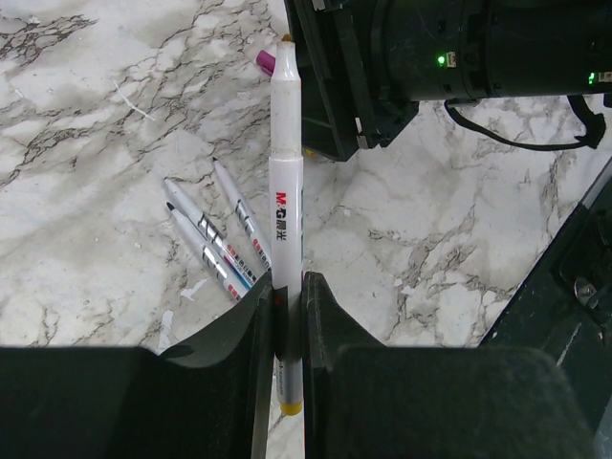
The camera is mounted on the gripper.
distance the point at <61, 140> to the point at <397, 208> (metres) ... 0.25
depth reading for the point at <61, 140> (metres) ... 0.24
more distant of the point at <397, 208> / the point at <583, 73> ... point at <397, 208>
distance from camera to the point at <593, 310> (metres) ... 0.35
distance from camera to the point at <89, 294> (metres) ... 0.22
